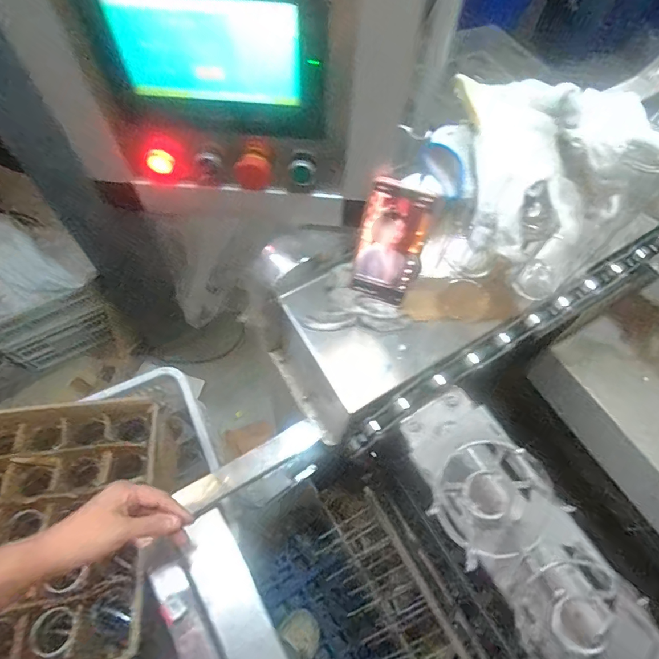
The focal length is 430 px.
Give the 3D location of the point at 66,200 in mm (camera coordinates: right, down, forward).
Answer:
(-795, -390, 1314)

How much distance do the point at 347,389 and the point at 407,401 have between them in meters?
0.115

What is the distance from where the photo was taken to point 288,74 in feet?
1.278

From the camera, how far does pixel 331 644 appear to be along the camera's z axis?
1283 mm

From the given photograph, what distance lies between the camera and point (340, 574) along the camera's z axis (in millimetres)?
1345

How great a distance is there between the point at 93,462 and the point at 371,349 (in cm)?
53.7

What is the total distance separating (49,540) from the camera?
403 millimetres

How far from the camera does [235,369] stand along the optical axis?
66.99 inches

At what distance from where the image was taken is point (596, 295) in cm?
57.8

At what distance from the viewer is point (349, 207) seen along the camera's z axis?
0.554 metres

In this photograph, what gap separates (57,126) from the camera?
111.2 centimetres

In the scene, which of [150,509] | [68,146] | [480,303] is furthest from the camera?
[68,146]

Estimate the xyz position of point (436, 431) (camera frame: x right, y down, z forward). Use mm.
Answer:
(118, 112, 480)

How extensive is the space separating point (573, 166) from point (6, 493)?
0.925 m

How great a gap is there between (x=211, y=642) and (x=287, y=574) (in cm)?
87.0

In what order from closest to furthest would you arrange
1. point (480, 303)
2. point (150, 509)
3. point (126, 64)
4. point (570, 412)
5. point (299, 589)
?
1. point (126, 64)
2. point (150, 509)
3. point (480, 303)
4. point (570, 412)
5. point (299, 589)

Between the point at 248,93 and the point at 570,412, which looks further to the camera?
the point at 570,412

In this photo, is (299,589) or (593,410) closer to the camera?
(593,410)

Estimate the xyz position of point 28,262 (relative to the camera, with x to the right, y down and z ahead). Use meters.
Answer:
(-0.979, -0.218, 1.413)

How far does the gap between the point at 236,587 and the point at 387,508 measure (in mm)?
351

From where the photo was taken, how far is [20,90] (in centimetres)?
96.2

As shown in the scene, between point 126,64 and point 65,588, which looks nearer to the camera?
point 126,64

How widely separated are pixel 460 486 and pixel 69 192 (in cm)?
136.4
